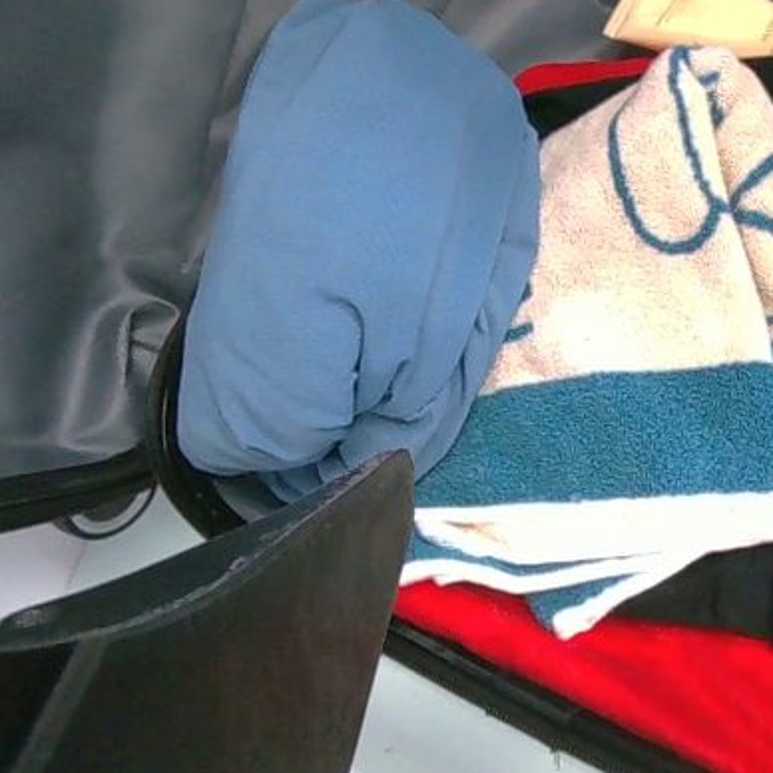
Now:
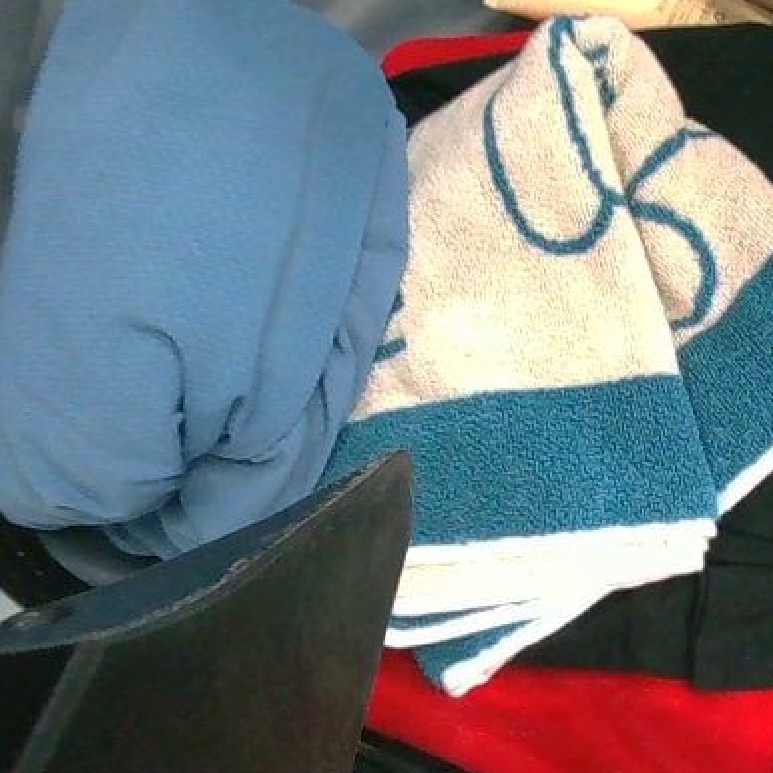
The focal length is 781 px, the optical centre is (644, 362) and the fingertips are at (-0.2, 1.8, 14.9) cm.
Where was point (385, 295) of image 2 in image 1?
[516, 285]
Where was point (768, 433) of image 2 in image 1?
out of view
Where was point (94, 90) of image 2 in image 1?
[295, 106]
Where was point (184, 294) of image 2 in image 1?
[366, 273]
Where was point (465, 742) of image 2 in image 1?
[572, 677]
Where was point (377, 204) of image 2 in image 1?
[515, 205]
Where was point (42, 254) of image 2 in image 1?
[253, 237]
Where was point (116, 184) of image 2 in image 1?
[313, 182]
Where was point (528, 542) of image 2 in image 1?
[635, 504]
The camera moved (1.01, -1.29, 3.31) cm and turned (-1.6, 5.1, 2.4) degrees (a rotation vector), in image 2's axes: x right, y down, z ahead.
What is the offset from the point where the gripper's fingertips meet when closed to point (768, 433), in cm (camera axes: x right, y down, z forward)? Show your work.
Same point in image 1: out of view, so can't triangulate
Estimated depth ≈ 24.6 cm
Right of the camera = (x - centre x) · depth / focal length = (768 - 644) · 24.6 / 781 = 3.9 cm
Down from the camera = (y - centre y) · depth / focal length = (433 - 362) · 24.6 / 781 = 2.2 cm
Offset = (right, down, depth) - fingertips = (3.9, 2.2, 24.6) - (-0.2, 1.8, 14.9) = (4.1, 0.4, 9.7) cm
Is that point where the fingertips would close? no
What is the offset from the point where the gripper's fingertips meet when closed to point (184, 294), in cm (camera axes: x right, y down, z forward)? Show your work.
Same point in image 1: (366, 273)
Lens distortion: small
Without the rotation = (366, 273) rotated by (1.6, -5.1, -2.4) degrees = (280, 261)
Parallax in x = 280 - 184 = 96 px
Pixels from centre = 280 - 644 = -364 px
Depth = (focal length · move right - pixels from centre · move ahead) / parallax = (781 · 1.01 - (-364) · 3.31) / 96 = (788.81 - (-1204.84)) / 96 = 1993.65 / 96 = 20.8 cm
Right of the camera = (x - centre x) · depth / focal length = (184 - 644) · 20.8 / 781 = -12.3 cm
Down from the camera = (y - centre y) · depth / focal length = (294 - 362) · 20.8 / 781 = -1.8 cm
Offset = (right, down, depth) - fingertips = (-12.3, -1.8, 20.8) - (-0.2, 1.8, 14.9) = (-12.1, -3.6, 5.9) cm
Is that point where the fingertips would close? no
